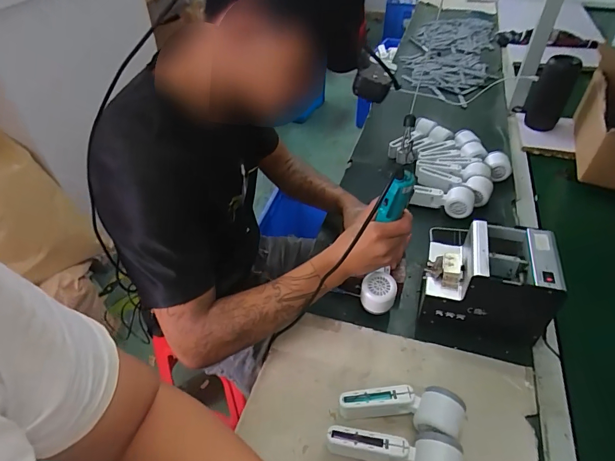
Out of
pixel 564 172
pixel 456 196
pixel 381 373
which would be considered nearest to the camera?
pixel 381 373

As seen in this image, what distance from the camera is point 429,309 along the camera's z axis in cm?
62.5

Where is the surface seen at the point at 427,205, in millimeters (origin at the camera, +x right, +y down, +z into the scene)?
(262, -55, 860)

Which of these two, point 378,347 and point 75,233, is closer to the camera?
point 378,347

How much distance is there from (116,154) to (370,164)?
647 millimetres

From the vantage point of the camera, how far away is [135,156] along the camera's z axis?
515mm

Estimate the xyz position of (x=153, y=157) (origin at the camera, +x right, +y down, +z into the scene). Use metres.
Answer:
(-0.201, -0.095, 0.511)

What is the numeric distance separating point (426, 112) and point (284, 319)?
86.1 cm

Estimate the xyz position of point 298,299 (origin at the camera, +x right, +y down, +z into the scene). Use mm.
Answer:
(-13, 103, 584)

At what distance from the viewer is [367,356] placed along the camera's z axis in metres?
0.626

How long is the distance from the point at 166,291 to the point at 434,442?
0.393 m

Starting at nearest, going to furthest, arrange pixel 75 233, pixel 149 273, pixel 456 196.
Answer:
pixel 149 273 < pixel 456 196 < pixel 75 233

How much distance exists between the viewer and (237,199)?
0.733m

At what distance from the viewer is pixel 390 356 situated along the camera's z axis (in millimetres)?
625

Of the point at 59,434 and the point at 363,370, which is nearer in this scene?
the point at 59,434

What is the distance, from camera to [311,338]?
2.118 feet

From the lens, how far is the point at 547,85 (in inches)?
39.67

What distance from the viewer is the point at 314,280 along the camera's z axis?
1.932ft

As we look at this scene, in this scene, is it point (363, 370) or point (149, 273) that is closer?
point (149, 273)

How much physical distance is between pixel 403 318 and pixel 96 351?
20.63 inches

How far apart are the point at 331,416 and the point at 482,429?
0.671ft

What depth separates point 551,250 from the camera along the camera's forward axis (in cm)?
57.7

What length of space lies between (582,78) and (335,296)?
0.980m
